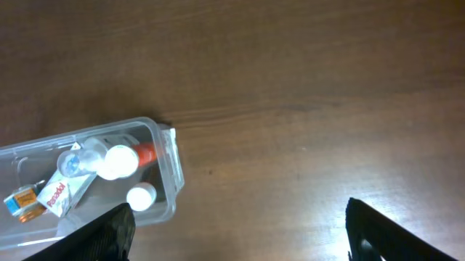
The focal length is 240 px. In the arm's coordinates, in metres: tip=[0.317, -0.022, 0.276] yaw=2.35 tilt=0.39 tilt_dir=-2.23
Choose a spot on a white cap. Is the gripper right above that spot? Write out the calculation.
White cap: at (141, 196)
Where the gripper would land: (241, 144)
Gap right in the picture ≈ -0.116 m
Gap up in the picture ≈ -0.052 m
Picture right, in the arm's axes = (cos(yaw), sin(yaw)) = (cos(2.35), sin(2.35)) = (-0.703, 0.711)
Picture up, in the arm's axes = (-sin(yaw), cos(yaw)) = (-0.711, -0.703)
Move = gap right × picture right + gap up × picture up = -0.116 × (-0.703, 0.711) + (-0.052) × (-0.711, -0.703) = (0.119, -0.046) m
Goal = tip + move = (0.317, -0.022) + (0.119, -0.046) = (0.436, -0.068) m
Distance to move = √(0.119² + (-0.046)²) = 0.128 m
Lined up (within 0.02 m)? 0.128 ≥ 0.02, so no
